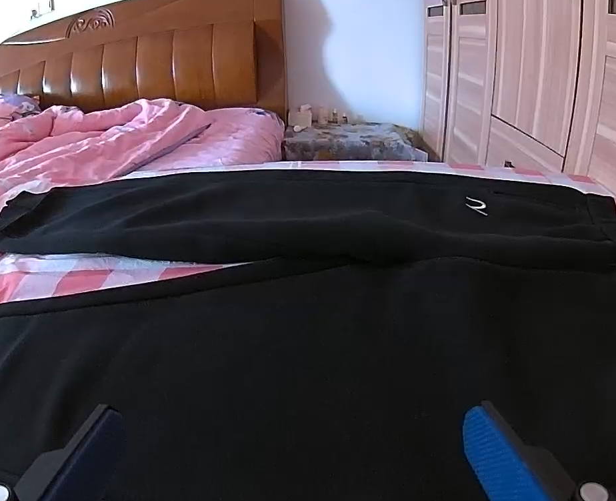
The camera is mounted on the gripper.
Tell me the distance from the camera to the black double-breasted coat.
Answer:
can't see any black double-breasted coat
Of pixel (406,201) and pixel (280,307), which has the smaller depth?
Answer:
pixel (280,307)
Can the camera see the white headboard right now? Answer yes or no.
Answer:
no
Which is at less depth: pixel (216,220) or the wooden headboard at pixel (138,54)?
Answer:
pixel (216,220)
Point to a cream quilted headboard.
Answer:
not visible
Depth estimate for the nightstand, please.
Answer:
~1527 mm
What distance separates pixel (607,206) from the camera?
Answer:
~424 mm
